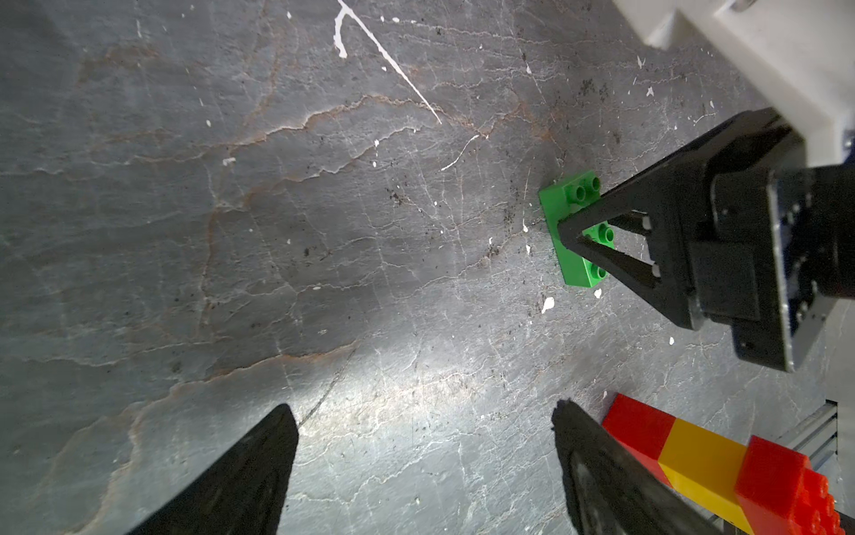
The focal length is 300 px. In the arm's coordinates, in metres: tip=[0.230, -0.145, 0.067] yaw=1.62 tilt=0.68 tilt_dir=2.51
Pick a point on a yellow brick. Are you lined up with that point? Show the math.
Yellow brick: pixel (702, 458)
Spot straight below the gripper: (375, 372)
Error right in the image: about 0.181 m
Error up in the image: about -0.058 m
Image right, in the arm's axes = (cos(yaw), sin(yaw)) = (cos(1.62), sin(1.62)) = (-0.049, 0.999)
Image up, in the arm's axes = (-sin(yaw), cos(yaw)) = (-0.999, -0.049)
Move = error right * image right + error up * image up = 0.181 * (-0.049, 0.999) + (-0.058) * (-0.999, -0.049) = (0.049, 0.184) m
New position = tip + move = (0.230, -0.145) + (0.049, 0.184) = (0.279, 0.039) m
Length of the move = sqrt(0.049^2 + 0.184^2) = 0.190 m
Lined up (within 0.02 m)? 0.190 >= 0.02, so no
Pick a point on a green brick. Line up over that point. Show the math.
Green brick: pixel (568, 195)
Spot straight below the gripper: (375, 372)
Error right in the image: about 0.113 m
Error up in the image: about 0.088 m
Image right, in the arm's axes = (cos(yaw), sin(yaw)) = (cos(1.62), sin(1.62)) = (-0.049, 0.999)
Image up, in the arm's axes = (-sin(yaw), cos(yaw)) = (-0.999, -0.049)
Move = error right * image right + error up * image up = 0.113 * (-0.049, 0.999) + 0.088 * (-0.999, -0.049) = (-0.093, 0.109) m
New position = tip + move = (0.230, -0.145) + (-0.093, 0.109) = (0.137, -0.036) m
Length of the move = sqrt((-0.093)^2 + 0.109^2) = 0.143 m
Lined up before the move (within 0.02 m)? 0.143 >= 0.02, so no
